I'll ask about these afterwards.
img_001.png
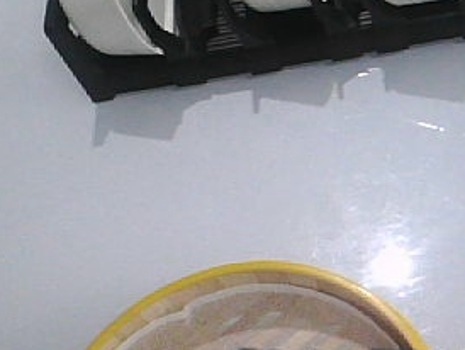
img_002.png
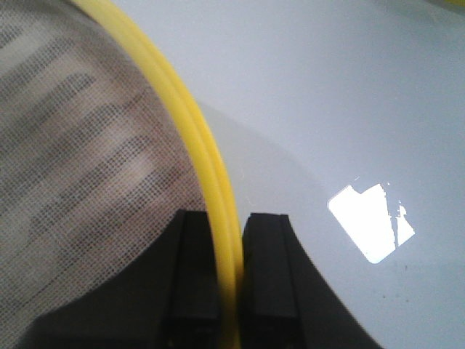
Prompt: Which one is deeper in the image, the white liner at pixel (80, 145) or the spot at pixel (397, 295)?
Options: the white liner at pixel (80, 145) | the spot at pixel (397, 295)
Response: the spot at pixel (397, 295)

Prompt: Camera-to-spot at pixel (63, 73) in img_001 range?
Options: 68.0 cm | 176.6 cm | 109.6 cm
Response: 68.0 cm

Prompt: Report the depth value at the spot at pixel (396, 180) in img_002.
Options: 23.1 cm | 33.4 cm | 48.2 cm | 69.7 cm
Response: 23.1 cm

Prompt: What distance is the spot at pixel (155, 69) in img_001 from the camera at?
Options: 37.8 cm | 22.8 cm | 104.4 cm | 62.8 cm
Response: 62.8 cm

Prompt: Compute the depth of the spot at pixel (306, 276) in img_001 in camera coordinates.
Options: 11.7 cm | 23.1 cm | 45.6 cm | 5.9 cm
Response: 45.6 cm

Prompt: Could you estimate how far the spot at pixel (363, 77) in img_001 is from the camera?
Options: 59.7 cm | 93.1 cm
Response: 59.7 cm

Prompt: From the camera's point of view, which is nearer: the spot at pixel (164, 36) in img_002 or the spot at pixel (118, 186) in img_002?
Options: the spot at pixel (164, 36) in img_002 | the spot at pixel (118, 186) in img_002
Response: the spot at pixel (118, 186) in img_002

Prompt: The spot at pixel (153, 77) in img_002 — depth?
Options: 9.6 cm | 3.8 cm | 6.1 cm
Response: 9.6 cm

